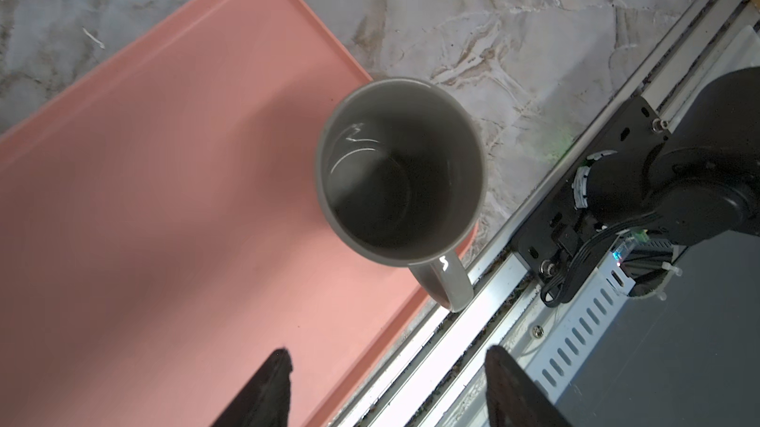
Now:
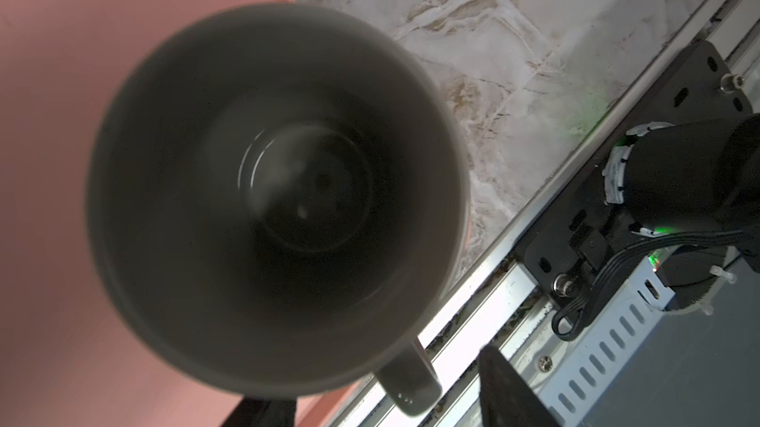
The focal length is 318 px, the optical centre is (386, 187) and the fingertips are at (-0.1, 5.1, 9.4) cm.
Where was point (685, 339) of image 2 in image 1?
[647, 319]
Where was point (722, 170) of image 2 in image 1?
[646, 178]
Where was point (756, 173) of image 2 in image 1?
[657, 173]
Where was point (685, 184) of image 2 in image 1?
[625, 190]
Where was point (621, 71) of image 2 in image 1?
[581, 115]
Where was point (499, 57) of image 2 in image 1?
[494, 104]
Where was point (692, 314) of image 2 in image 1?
[650, 299]
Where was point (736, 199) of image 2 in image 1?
[651, 194]
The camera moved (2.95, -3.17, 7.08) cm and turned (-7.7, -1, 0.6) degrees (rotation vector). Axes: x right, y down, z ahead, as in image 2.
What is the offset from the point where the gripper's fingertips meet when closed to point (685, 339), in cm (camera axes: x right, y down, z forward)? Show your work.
Same point in image 1: (647, 319)
Lens distortion: small
Without the rotation = (647, 319) rotated by (7.7, 1, -0.6) degrees = (646, 270)
Shift in y = 270 - 339 = -69 px
Pixels from centre = 270 - 187 = 83 px
Depth = (focal length × move down - pixels from centre × move ahead) / shift = (318 × (-3.17) - 83 × 7.08) / (-69) = (-1008.06 - 587.64) / (-69) = -1595.7 / (-69) = 23.1 cm
Right of the camera ≈ 21.8 cm
Down from the camera ≈ 10.3 cm
Offset = (right, down, depth) - fingertips = (21.8, 10.3, 23.1) - (-0.1, 5.1, 9.4) = (21.9, 5.2, 13.7) cm
Between the fingers? no
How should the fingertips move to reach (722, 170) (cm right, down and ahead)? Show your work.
Same point in image 1: (646, 178)
Lens distortion: small
Without the rotation = (646, 178) rotated by (7.7, 1, -0.6) degrees = (659, 131)
Shift in x = 659 - 722 = -63 px
Pixels from centre = 659 - 386 = 273 px
Depth = (focal length × move right - pixels from centre × move ahead) / shift = (318 × 2.95 - 273 × 7.08) / (-63) = (938.1 - 1932.84) / (-63) = -994.74 / (-63) = 15.8 cm
Right of the camera = (x - centre x) × depth / focal length = (722 - 386) × 15.8 / 318 = 16.7 cm
Down from the camera = (y - centre y) × depth / focal length = (170 - 187) × 15.8 / 318 = -0.8 cm
Offset = (right, down, depth) - fingertips = (16.7, -0.8, 15.8) - (-0.1, 5.1, 9.4) = (16.8, -5.9, 6.4) cm
Between the fingers? no
